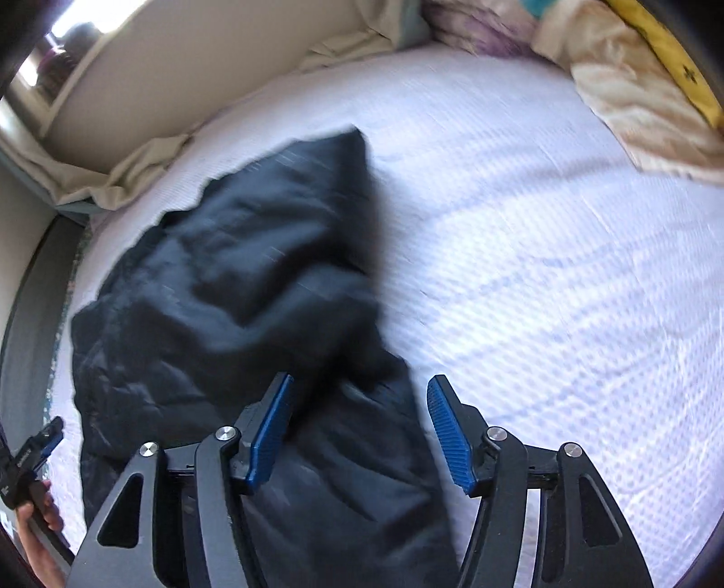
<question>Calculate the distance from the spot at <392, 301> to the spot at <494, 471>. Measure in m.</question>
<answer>0.126 m.</answer>
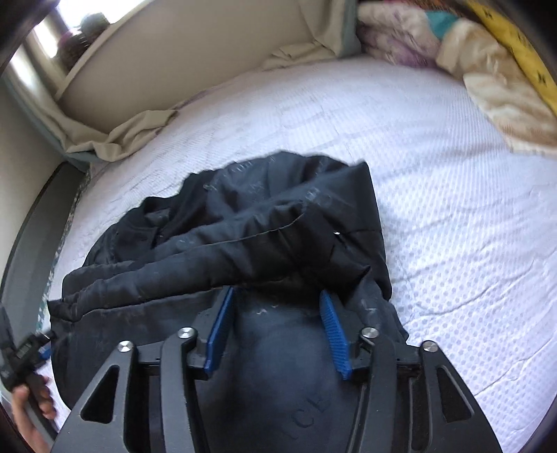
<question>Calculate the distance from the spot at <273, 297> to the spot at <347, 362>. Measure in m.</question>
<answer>0.060 m.</answer>
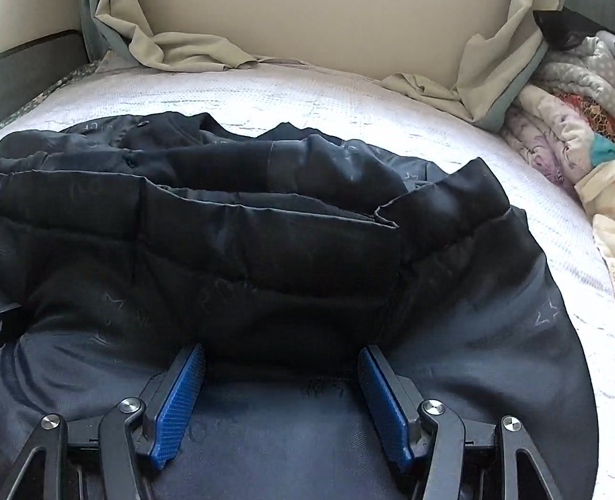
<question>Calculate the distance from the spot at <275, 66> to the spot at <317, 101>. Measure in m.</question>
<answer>0.330 m.</answer>
